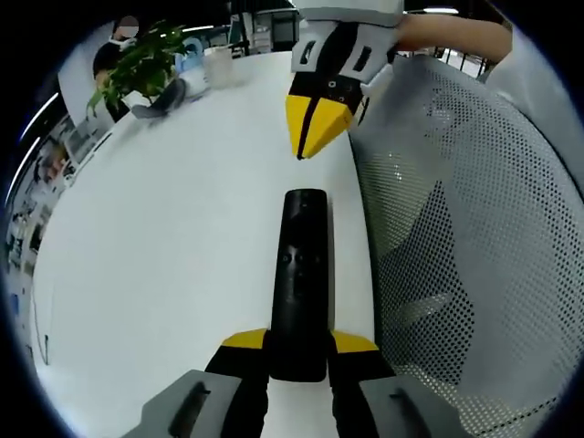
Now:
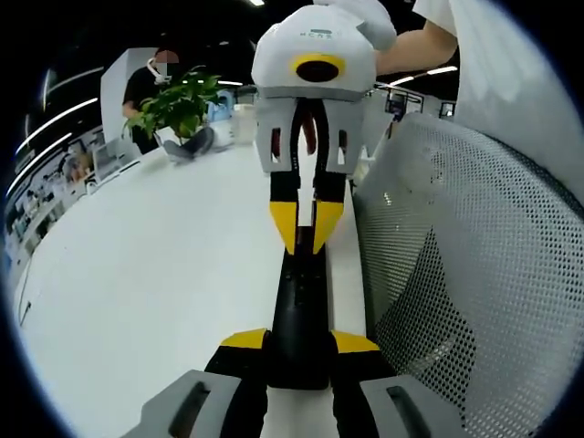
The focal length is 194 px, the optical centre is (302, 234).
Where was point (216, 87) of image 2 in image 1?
[182, 36]
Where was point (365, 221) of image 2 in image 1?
[364, 164]
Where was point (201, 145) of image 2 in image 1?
[173, 98]
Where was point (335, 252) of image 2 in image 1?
[336, 205]
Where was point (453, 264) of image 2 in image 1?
[461, 228]
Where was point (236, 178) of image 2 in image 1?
[217, 127]
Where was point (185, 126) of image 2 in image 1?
[152, 85]
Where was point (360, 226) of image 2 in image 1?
[359, 170]
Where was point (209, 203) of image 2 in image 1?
[192, 163]
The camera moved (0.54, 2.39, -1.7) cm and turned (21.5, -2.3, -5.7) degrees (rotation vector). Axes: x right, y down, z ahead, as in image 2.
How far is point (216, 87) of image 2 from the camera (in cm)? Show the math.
In image 1: (182, 36)
Lens distortion: too large to triangulate
Estimated depth ≈ 43.9 cm
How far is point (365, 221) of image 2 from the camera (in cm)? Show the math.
In image 1: (364, 164)
Lens distortion: too large to triangulate
Estimated depth ≈ 23.3 cm
